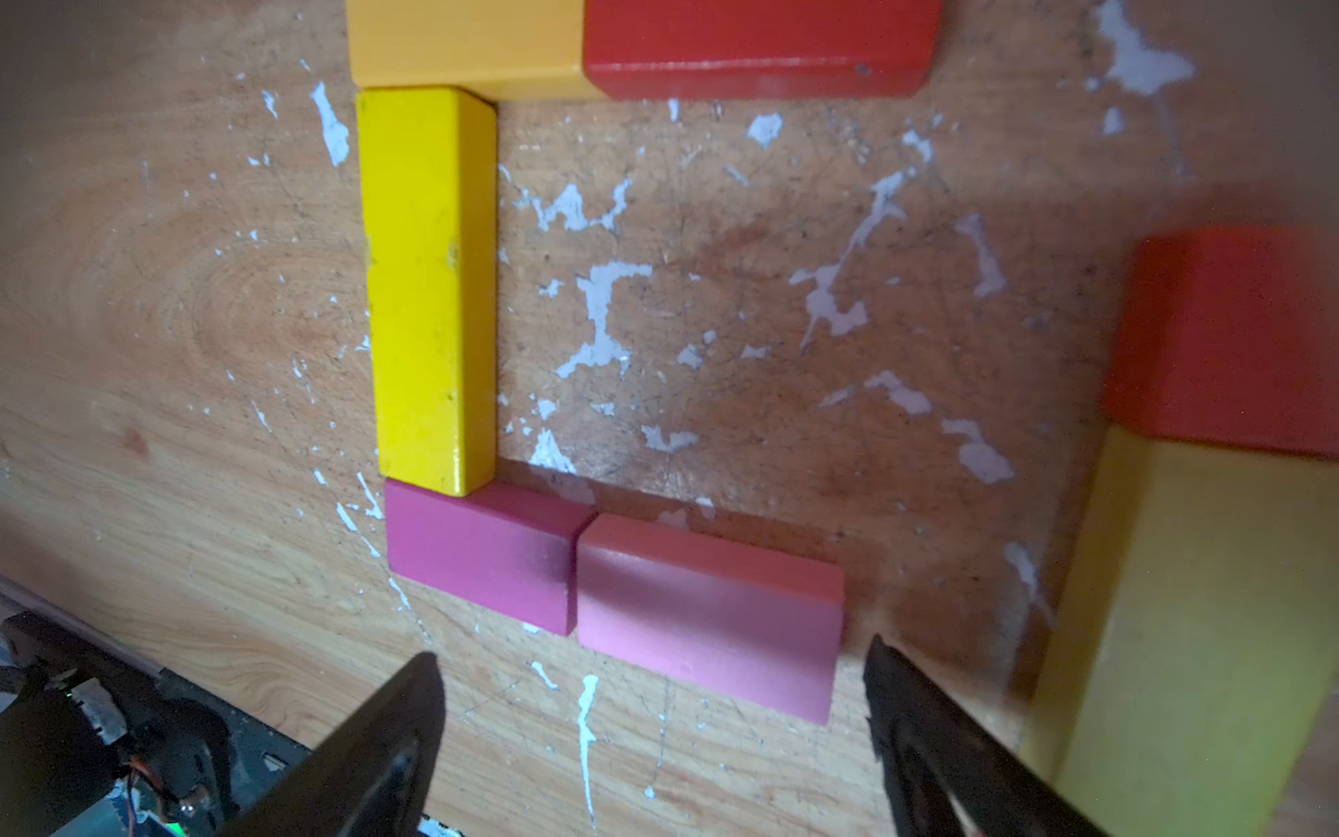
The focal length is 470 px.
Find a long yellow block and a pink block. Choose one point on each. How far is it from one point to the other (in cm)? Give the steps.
Long yellow block: pixel (425, 132), depth ≈ 10.6 cm
Pink block: pixel (722, 614), depth ≈ 10.5 cm
Difference in the image plane ≈ 12.1 cm
Depth difference = 10.6 - 10.5 = 0.1 cm
Total distance = √(difference in the image plane² + depth difference²) = √(12.1² + 0.1²) = 12.1 cm
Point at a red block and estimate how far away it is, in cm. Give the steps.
Pixel: (662, 47)
Edges: (584, 49), (933, 49)
Apparent span = 933 - 584 = 349 px
Real span ≈ 6.0 cm
Depth = focal length · real span / apparent span = 470 · 6.0 / 349 = 8.1 cm
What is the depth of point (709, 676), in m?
0.109
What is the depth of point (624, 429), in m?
0.120
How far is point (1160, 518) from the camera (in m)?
0.074
